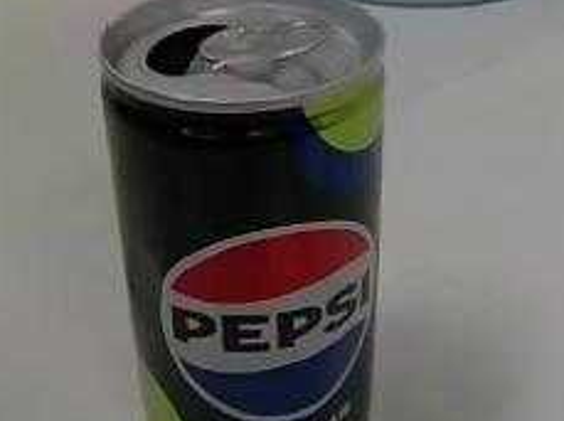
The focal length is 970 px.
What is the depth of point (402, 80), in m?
0.383
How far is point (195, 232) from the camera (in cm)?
16.8
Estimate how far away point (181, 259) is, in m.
0.172
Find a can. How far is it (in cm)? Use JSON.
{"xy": [245, 161], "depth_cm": 15.9}
